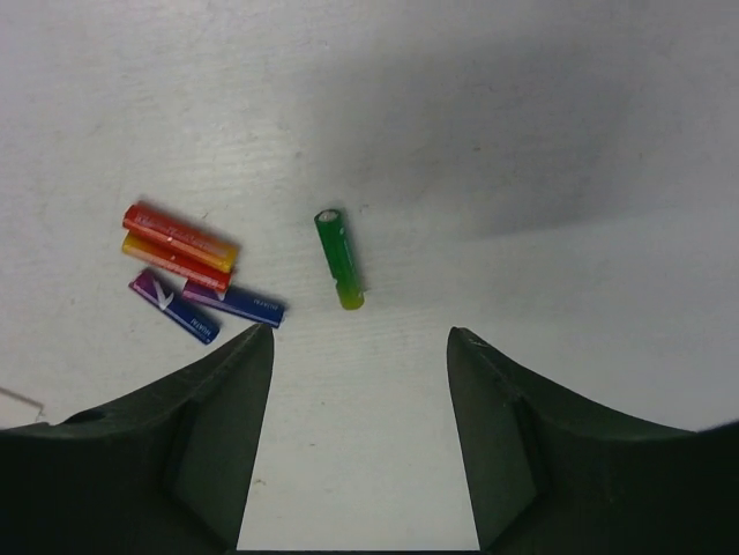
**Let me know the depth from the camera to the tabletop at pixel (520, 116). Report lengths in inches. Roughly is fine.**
Roughly 6 in from the viewpoint.

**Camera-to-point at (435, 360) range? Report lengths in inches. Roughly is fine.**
It's about 9 in away.

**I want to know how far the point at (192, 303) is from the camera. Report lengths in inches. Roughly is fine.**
The point at (192, 303) sits about 8 in away.

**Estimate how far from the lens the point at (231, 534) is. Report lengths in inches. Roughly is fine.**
Looks like 4 in.

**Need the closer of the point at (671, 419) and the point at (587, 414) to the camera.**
That would be the point at (587, 414).

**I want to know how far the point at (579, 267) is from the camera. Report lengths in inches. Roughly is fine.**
It's about 7 in away.

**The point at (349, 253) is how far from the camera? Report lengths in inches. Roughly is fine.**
Approximately 7 in.

